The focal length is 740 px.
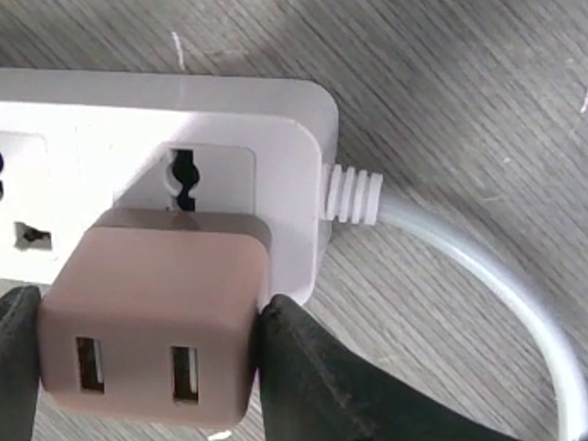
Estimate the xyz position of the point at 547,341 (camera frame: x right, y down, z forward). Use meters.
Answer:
(0.063, 0.031, 0.201)

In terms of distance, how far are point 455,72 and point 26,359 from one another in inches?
4.55

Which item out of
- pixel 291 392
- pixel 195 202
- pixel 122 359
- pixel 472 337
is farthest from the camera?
pixel 472 337

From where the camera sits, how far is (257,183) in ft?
0.538

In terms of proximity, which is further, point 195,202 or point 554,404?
point 554,404

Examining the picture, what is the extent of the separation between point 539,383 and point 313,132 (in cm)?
10.1

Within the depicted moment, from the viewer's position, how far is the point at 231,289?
13.7 cm

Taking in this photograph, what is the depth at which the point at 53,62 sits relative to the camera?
19.0 centimetres

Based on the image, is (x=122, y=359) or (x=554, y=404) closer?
(x=122, y=359)

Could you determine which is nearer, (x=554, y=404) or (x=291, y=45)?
(x=291, y=45)

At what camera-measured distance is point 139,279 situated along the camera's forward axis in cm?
14.0

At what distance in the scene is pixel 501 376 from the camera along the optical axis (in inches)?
8.35

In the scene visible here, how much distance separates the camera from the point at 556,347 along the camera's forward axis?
201 mm

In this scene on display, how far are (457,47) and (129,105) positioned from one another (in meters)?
0.076

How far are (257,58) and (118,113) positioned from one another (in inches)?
1.57

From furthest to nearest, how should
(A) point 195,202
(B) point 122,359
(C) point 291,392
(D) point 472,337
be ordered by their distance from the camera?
(D) point 472,337 → (A) point 195,202 → (B) point 122,359 → (C) point 291,392

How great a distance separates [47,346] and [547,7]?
0.417 ft

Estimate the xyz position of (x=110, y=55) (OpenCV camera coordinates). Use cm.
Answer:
(-4.8, -4.3, 18.7)

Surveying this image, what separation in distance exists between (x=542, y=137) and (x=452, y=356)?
6.5 centimetres

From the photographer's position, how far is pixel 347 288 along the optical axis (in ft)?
0.679

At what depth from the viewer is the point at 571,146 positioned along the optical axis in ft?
0.599

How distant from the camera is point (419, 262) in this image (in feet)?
0.659

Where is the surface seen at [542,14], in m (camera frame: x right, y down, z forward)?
(0.053, -0.045, 0.171)
